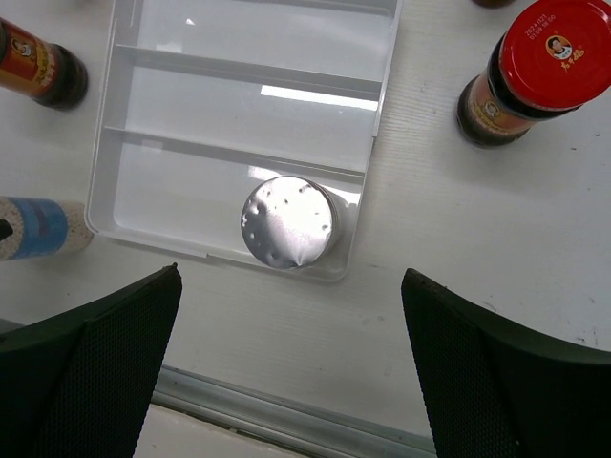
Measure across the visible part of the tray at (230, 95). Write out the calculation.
Physical span ≈ 27.0 cm
Edge pixels: (102, 98), (372, 141)
Apparent span = √((372 - 102)² + (141 - 98)²) = 273 px
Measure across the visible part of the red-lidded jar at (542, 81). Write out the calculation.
Physical span ≈ 6.1 cm
Edge pixels: (513, 24), (560, 115)
Apparent span = √((560 - 513)² + (115 - 24)²) = 102 px
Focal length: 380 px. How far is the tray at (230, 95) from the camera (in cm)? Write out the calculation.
Distance from the camera = focal length × physical span / apparent span = 380 × 27.0 / 273 = 37.6 cm
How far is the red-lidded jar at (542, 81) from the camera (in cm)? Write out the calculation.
Distance from the camera = focal length × physical span / apparent span = 380 × 6.1 / 102 = 22.7 cm
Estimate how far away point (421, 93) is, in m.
0.36
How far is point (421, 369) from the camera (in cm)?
12.4
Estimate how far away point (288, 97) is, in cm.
37.1
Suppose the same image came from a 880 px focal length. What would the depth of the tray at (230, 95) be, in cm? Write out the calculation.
Distance from the camera = focal length × physical span / apparent span = 880 × 27.0 / 273 = 87.0 cm
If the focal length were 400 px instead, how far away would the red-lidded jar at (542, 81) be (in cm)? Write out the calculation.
Distance from the camera = focal length × physical span / apparent span = 400 × 6.1 / 102 = 23.9 cm
